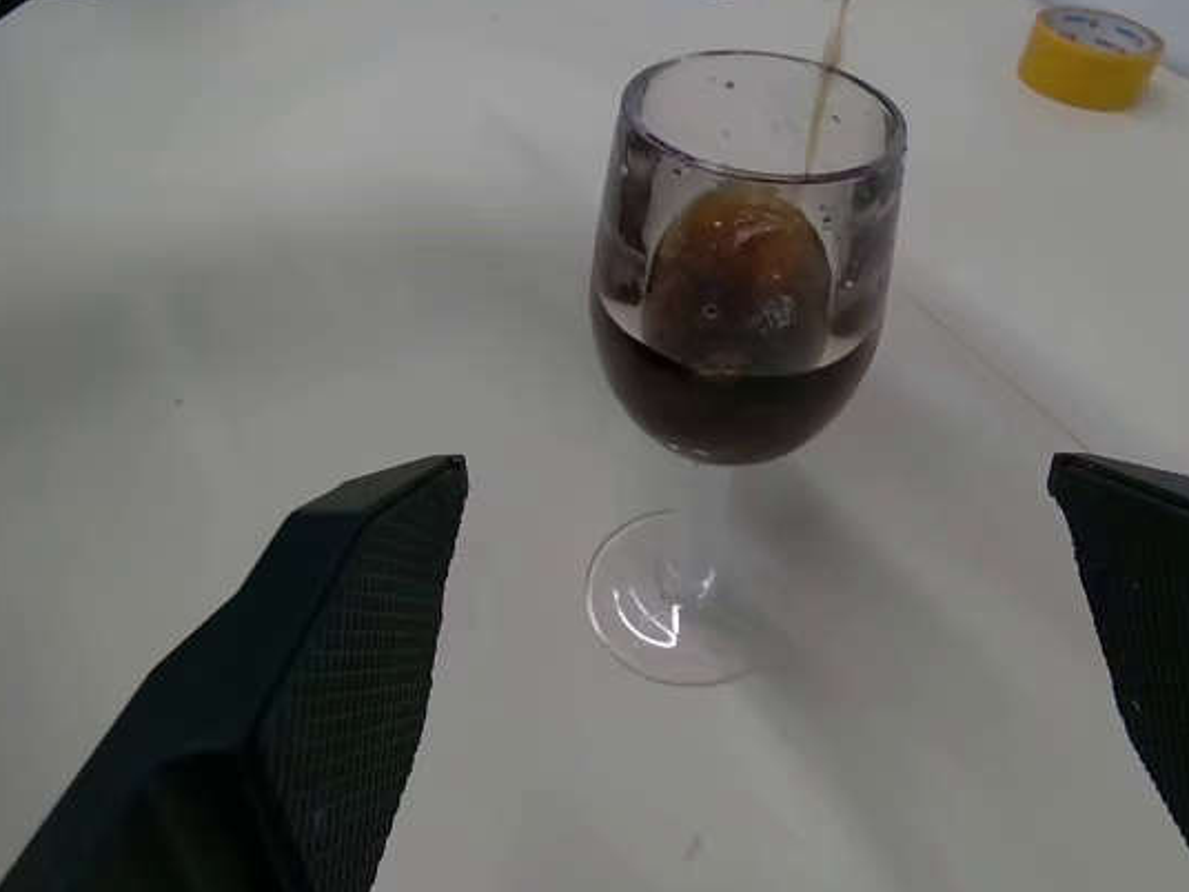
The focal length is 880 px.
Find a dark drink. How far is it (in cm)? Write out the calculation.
Pixel: (728, 420)
Opposite edges: (607, 374), (845, 402)
Apparent size = √((845 − 607)² + (402 − 374)²) = 240 px
Physical size ≈ 5.9 cm
Depth = focal length × physical size ÷ apparent size = 880 × 5.9 ÷ 240 = 21.6 cm
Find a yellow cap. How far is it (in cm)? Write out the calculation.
Pixel: (1088, 56)
Opposite edges: (1030, 35), (1148, 81)
Apparent size = √((1148 − 1030)² + (81 − 35)²) = 127 px
Physical size ≈ 8.3 cm
Depth = focal length × physical size ÷ apparent size = 880 × 8.3 ÷ 127 = 57.5 cm
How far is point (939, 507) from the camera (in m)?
0.33
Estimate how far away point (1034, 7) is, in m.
0.72
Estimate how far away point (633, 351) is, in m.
0.20
